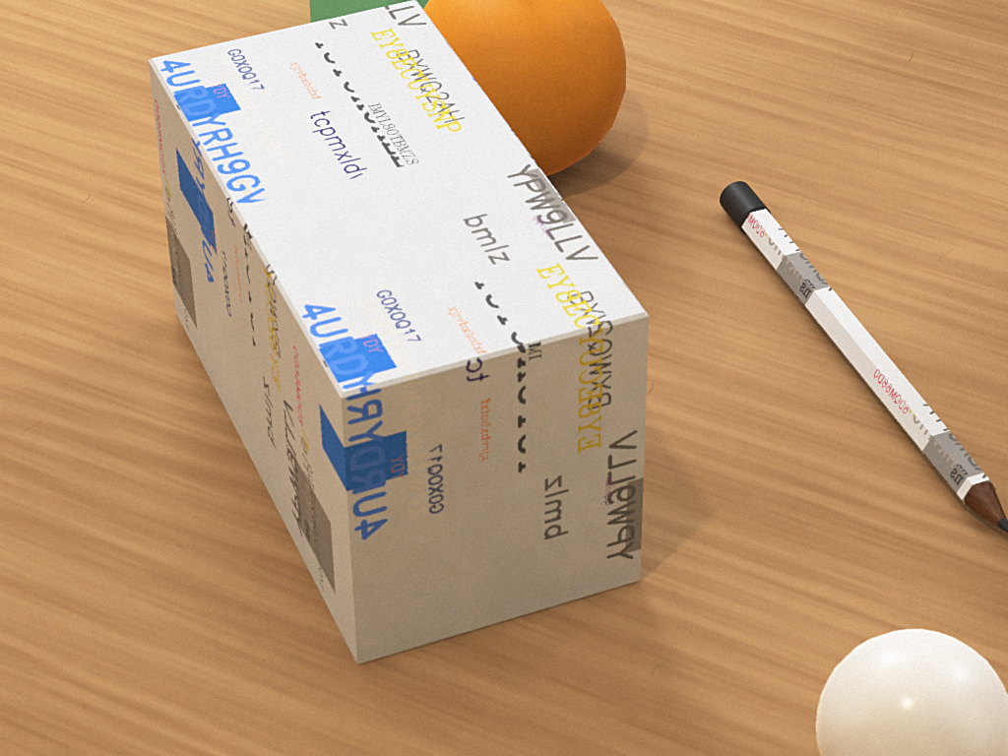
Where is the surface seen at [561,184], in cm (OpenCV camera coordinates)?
(1.6, -5.3, 72.5)

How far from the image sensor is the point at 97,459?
63.9cm

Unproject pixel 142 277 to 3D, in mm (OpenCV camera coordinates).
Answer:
(-94, -26, 694)

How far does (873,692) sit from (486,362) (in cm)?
10.2

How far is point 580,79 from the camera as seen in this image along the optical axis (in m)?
0.693

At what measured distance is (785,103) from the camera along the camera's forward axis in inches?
29.68

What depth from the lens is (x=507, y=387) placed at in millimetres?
552

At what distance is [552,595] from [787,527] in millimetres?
61

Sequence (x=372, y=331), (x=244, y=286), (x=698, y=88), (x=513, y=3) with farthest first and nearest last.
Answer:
(x=698, y=88), (x=513, y=3), (x=244, y=286), (x=372, y=331)

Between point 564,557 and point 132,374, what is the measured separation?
0.443 ft

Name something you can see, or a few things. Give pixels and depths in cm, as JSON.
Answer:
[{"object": "pencil", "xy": [864, 353], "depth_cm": 65.4}]

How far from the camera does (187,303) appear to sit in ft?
2.177

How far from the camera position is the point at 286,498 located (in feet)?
2.003

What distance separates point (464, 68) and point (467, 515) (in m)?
0.117

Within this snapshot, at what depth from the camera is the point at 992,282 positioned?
0.690 m

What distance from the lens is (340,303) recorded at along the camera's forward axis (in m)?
0.559

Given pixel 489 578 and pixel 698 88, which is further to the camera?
pixel 698 88

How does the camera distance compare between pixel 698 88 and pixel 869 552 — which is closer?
pixel 869 552
